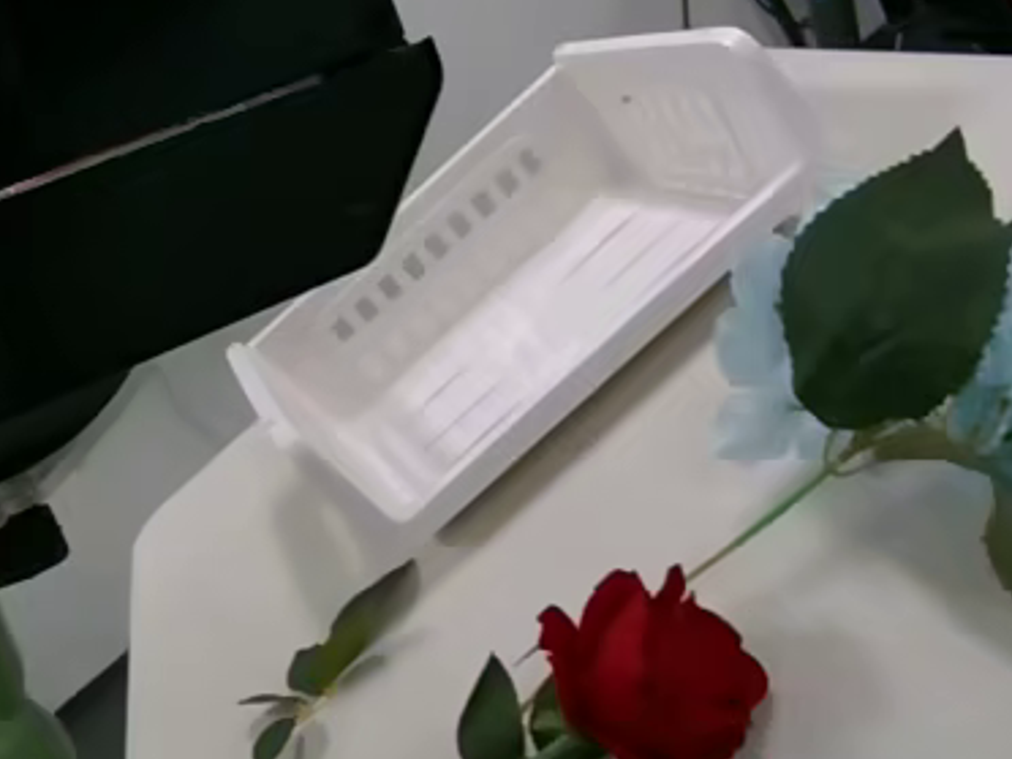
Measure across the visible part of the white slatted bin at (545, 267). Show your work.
Physical size ≈ 35.3 cm
Edges: (319, 459), (762, 53)
Size in pixels = √((762 - 319)² + (459 - 53)²) = 601 px
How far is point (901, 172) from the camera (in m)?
0.401
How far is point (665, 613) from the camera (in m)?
0.406
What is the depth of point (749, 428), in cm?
50.1
